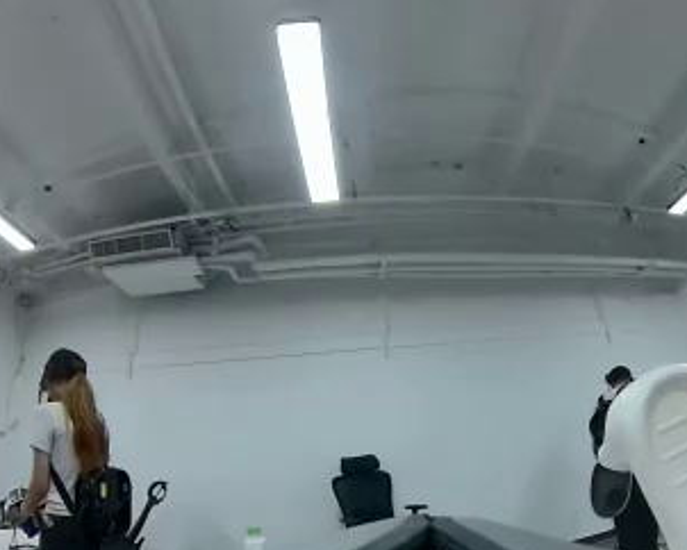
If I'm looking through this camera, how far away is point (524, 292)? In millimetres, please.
3402 millimetres
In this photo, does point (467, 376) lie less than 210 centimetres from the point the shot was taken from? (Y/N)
N
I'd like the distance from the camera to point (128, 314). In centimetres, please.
361.3 centimetres
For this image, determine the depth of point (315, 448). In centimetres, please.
276.4 centimetres
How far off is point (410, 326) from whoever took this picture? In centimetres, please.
329.1 centimetres
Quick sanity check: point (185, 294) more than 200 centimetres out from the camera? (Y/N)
Y
